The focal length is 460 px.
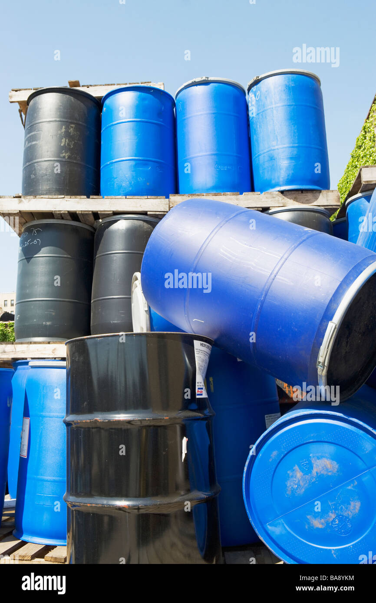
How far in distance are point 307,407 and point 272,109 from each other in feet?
10.8

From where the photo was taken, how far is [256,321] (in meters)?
2.63

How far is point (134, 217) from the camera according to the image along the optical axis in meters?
4.49

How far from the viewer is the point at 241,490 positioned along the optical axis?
10.4 ft

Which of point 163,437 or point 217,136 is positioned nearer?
point 163,437

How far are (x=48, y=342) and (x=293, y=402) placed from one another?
2390 mm

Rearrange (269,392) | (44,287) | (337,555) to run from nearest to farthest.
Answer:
(337,555)
(269,392)
(44,287)

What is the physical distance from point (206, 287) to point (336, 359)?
0.87 metres

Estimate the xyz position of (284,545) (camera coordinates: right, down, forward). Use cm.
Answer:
(51, 130, 246)

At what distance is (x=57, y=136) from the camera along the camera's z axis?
4691 millimetres

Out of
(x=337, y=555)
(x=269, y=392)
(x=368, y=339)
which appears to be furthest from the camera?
(x=269, y=392)

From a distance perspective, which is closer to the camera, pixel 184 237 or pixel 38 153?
pixel 184 237

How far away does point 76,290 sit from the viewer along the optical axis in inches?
181

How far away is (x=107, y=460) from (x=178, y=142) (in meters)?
3.53

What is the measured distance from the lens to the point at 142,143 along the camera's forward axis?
4719mm

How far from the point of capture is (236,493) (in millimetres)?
3164

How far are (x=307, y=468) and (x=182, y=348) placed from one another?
0.94 meters

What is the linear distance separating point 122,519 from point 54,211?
9.79 ft

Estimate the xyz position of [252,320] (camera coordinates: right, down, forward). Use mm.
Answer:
(370, 112, 2652)

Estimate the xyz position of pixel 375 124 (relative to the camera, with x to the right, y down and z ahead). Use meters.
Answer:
(3.10, -2.93, 7.59)

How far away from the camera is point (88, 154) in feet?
16.0

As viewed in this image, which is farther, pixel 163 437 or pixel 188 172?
pixel 188 172

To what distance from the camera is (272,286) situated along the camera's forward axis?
2.58m
